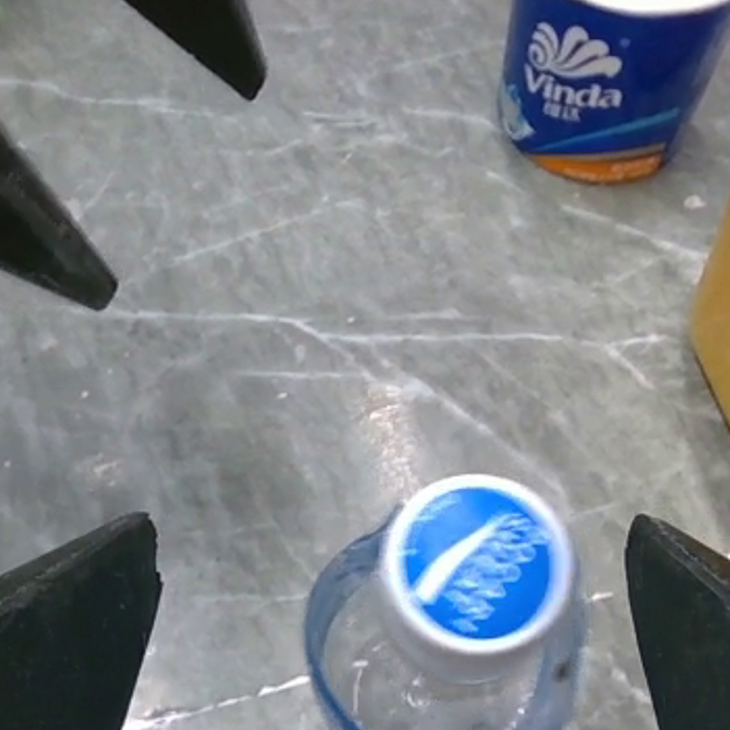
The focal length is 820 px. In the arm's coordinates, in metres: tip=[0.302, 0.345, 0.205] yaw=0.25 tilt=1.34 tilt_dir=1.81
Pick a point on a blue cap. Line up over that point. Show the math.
Blue cap: at (477, 560)
Going straight down, the gripper lands at: (389, 535)
Offset right in the picture ≈ 0.014 m
Offset up in the picture ≈ -0.011 m
Picture right, in the arm's axes = (cos(yaw), sin(yaw)) = (cos(0.25), sin(0.25)) = (0.969, 0.247)
Picture up, in the arm's axes = (-sin(yaw), cos(yaw)) = (-0.247, 0.969)
Move = offset right × picture right + offset up × picture up = 0.014 × (0.969, 0.247) + (-0.011) × (-0.247, 0.969) = (0.016, -0.007) m
Goal = tip + move = (0.302, 0.345) + (0.016, -0.007) = (0.318, 0.338) m
Distance to move = √(0.016² + (-0.007)²) = 0.017 m
Already lined up (within 0.02 m)? 0.017 < 0.02, so yes
